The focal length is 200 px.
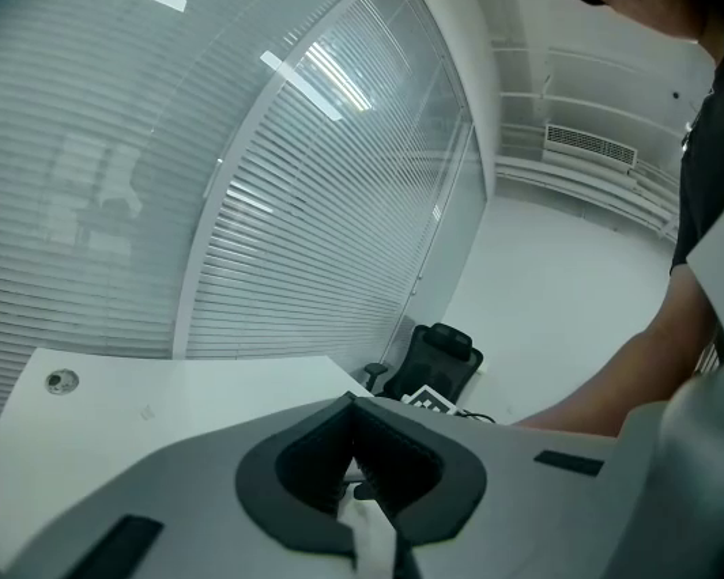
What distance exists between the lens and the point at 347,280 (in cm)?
74.3

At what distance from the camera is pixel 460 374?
1153 mm

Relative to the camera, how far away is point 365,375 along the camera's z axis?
113.5 cm

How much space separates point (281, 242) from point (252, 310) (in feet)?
0.645

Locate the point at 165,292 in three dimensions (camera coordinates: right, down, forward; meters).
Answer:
(-0.404, 0.002, 0.320)

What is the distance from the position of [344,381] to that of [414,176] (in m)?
0.852

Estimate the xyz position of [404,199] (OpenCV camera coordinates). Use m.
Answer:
(0.183, -0.382, 0.827)

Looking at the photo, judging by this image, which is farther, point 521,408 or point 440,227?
point 521,408

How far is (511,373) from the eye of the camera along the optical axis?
1.626 m

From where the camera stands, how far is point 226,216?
0.376m

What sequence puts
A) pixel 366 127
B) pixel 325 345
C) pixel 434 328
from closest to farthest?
pixel 366 127
pixel 325 345
pixel 434 328

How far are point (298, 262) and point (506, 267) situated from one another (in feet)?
6.582

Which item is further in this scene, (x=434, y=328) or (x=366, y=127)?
(x=434, y=328)

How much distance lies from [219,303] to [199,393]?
212mm

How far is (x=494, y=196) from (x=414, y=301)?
1661 millimetres

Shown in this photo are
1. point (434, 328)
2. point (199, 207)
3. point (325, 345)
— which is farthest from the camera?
point (434, 328)

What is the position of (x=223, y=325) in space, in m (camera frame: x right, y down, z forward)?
(-0.349, 0.090, 0.451)

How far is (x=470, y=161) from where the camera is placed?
1220 millimetres

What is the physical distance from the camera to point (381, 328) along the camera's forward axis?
1.065 m

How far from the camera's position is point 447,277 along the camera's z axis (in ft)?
5.245

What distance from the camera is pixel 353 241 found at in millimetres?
691

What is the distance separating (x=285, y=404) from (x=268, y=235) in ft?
1.315

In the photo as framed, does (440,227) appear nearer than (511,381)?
Yes
